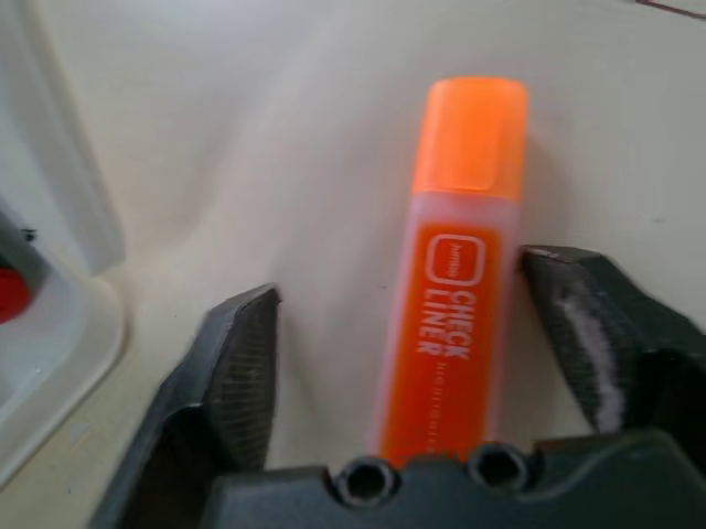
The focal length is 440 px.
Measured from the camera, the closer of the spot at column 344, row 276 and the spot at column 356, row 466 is the spot at column 356, row 466.
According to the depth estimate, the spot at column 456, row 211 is 9.5 centimeters from the camera.
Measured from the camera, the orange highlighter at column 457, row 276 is 9.1 centimeters away.
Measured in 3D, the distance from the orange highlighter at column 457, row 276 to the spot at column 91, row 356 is 9.2 centimeters.
